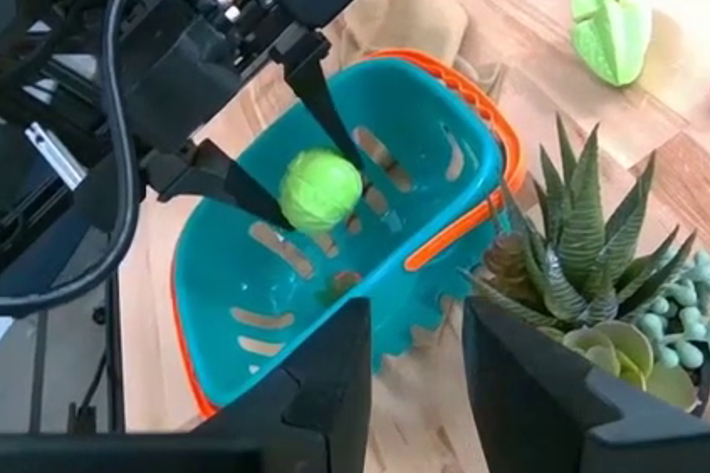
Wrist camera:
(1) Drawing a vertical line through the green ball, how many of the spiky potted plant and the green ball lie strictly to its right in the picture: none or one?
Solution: One.
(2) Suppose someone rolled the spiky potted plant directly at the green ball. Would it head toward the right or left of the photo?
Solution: Left.
